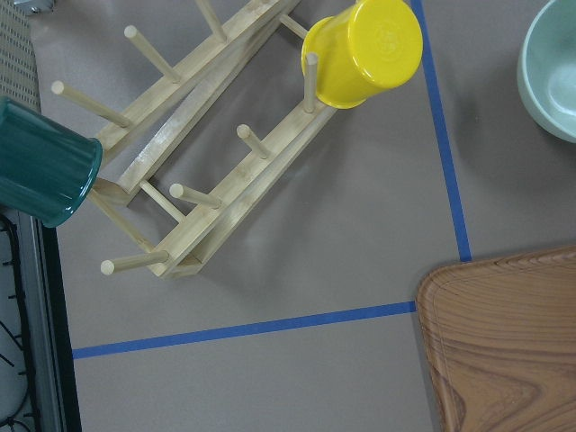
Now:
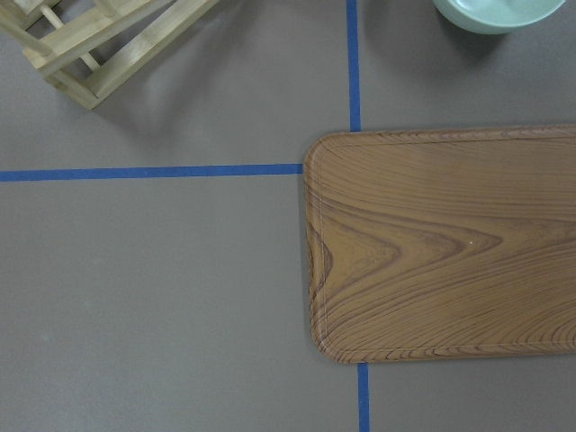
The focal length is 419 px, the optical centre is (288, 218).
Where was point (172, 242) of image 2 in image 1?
[291, 397]
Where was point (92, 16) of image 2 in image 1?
[200, 212]
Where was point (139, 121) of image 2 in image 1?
[243, 277]
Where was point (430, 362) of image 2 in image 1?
out of view
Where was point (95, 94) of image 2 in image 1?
[201, 261]
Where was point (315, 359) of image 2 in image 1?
out of view
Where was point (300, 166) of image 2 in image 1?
[412, 303]
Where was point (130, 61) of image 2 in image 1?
[230, 224]
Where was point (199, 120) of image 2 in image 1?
[301, 269]
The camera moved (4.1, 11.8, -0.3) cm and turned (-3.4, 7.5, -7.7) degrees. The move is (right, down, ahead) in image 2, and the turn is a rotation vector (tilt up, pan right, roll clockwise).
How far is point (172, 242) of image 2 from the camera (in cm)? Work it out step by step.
Same point in image 1: (291, 397)
Lens distortion: small
With the camera's turn undone = (291, 397) rotated by (3.4, -7.5, 7.7) degrees = (214, 365)
Shift in y = 365 - 242 = 123 px
Pixels from centre = 365 - 218 = 147 px
Depth = (focal length * move down - pixels from centre * move ahead) / shift = (419 * 11.8 - 147 * (-0.3)) / 123 = (4944.2 - (-44.1)) / 123 = 4988.3 / 123 = 40.6 cm
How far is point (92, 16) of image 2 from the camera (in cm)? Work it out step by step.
Same point in image 1: (200, 212)
Lens distortion: small
With the camera's turn undone = (200, 212) rotated by (3.4, -7.5, 7.7) degrees = (144, 170)
Shift in y = 170 - 16 = 154 px
Pixels from centre = 170 - 218 = -48 px
Depth = (focal length * move down - pixels from centre * move ahead) / shift = (419 * 11.8 - (-48) * (-0.3)) / 154 = (4944.2 - 14.4) / 154 = 4929.8 / 154 = 32.0 cm
